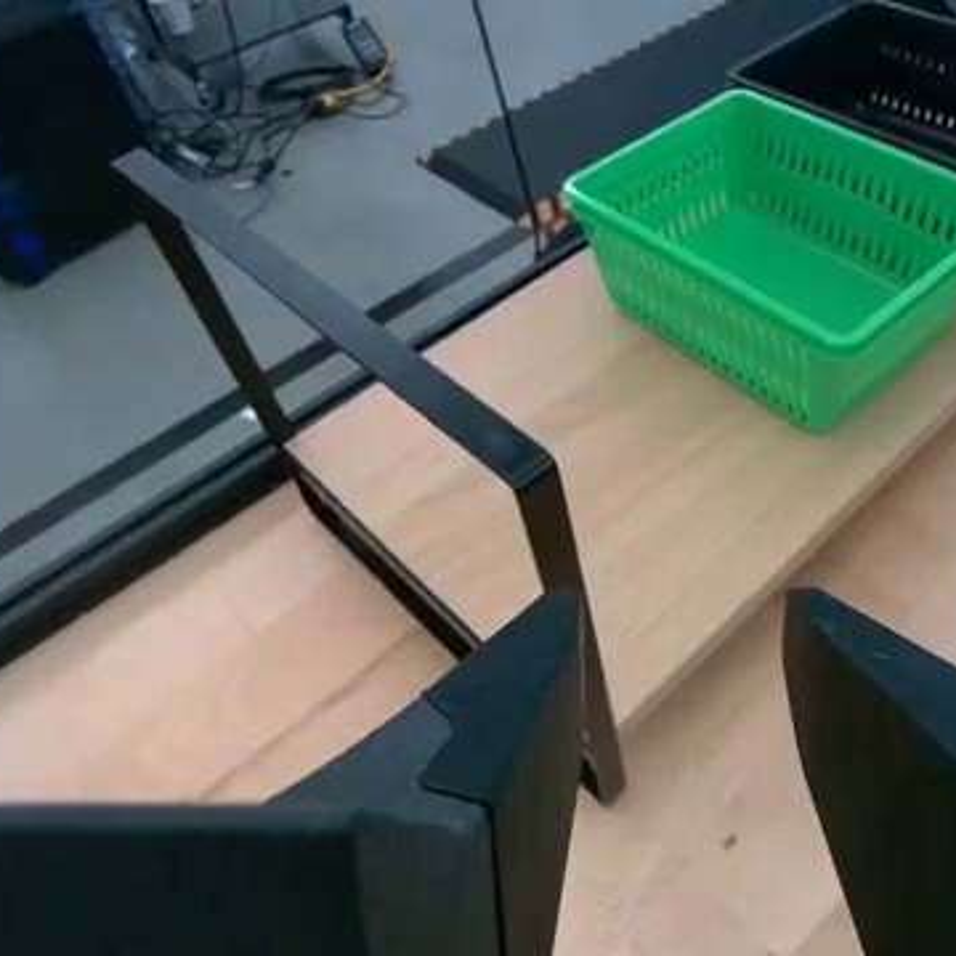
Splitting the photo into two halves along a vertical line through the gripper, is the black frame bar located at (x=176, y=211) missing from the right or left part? right
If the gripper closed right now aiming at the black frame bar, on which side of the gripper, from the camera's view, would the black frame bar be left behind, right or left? left
